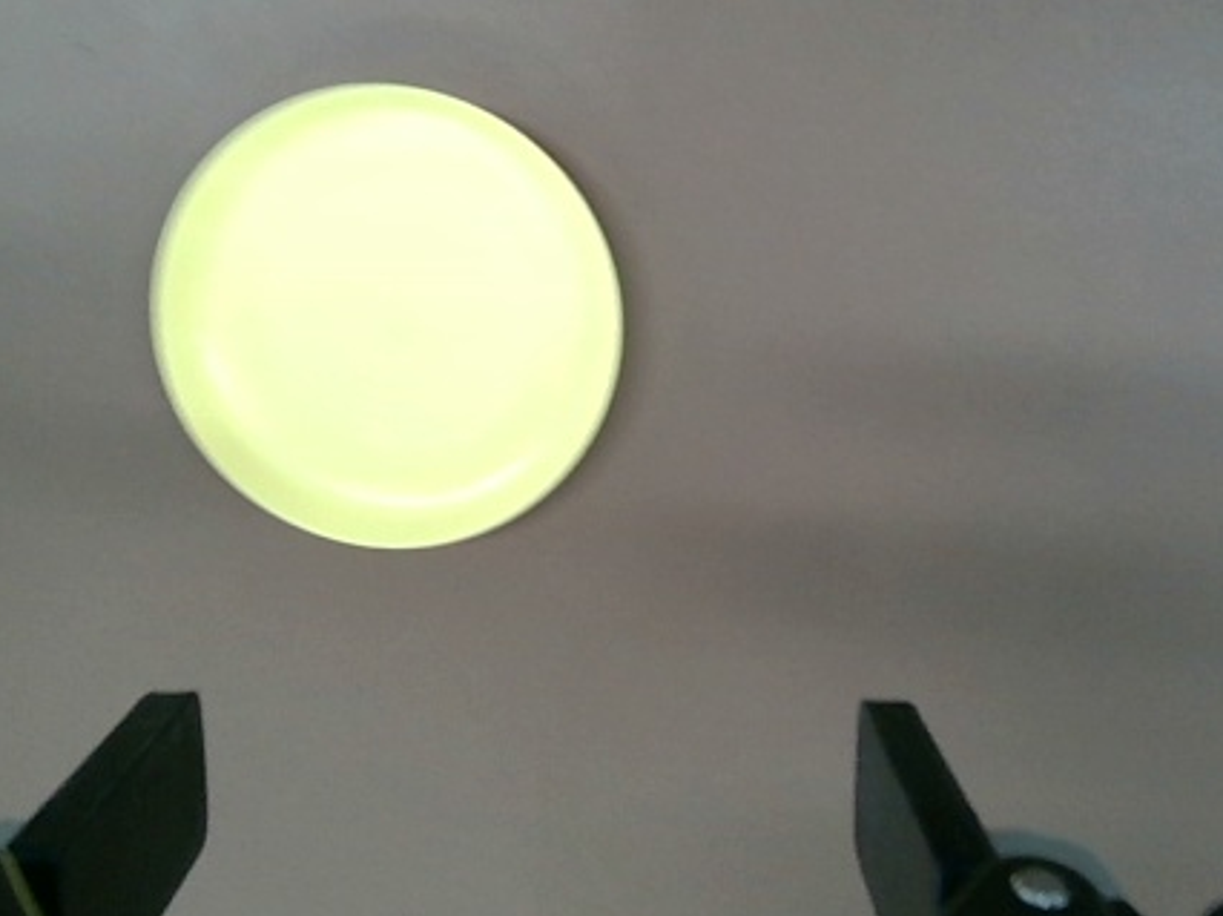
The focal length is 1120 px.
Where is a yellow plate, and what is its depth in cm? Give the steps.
Pixel: (389, 297)
Endpoints: (153, 315), (621, 315)
Size in the image = 621 - 153 = 468 px
Real size ≈ 19.0 cm
Depth = focal length * real size / size in the image = 1120 * 19.0 / 468 = 45.5 cm
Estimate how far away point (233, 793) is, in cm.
49.5
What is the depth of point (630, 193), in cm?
44.7
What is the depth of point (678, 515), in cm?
46.6
